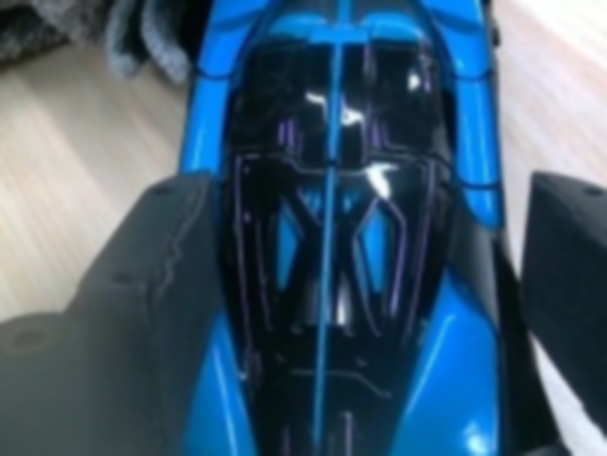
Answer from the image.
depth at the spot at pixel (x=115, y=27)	14 cm
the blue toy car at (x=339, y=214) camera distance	9 cm
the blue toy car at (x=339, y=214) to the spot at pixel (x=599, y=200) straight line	3 cm
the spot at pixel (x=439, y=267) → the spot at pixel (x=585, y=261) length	2 cm
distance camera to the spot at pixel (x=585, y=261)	8 cm
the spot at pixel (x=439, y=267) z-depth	9 cm
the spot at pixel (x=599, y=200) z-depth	8 cm
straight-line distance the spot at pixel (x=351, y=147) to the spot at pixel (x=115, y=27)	7 cm
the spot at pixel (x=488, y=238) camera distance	9 cm
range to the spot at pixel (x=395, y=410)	8 cm
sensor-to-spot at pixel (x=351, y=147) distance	9 cm
